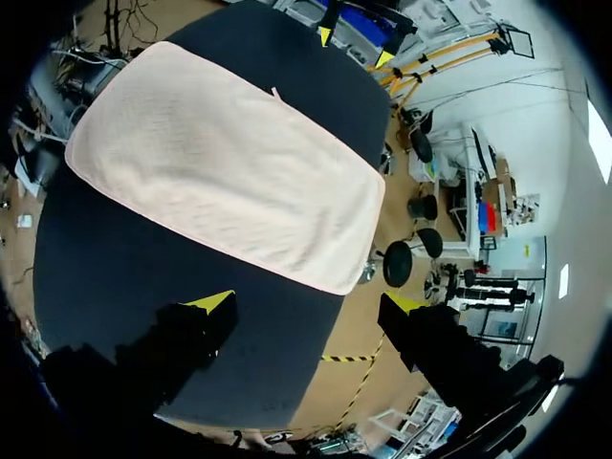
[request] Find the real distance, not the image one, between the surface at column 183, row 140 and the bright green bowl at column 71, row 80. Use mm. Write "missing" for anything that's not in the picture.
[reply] missing
[request] the depth at the towel at column 225, row 163? Use mm. Write "missing" for anything that's not in the picture.
[reply] 318 mm
